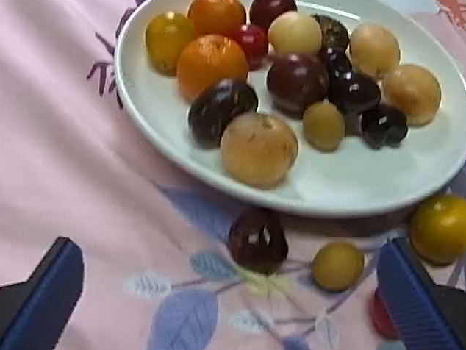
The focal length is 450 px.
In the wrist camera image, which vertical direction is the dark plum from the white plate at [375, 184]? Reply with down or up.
Down.
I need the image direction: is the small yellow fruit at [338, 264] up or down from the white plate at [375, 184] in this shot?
Down.
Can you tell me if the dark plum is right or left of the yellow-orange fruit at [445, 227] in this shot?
Left.
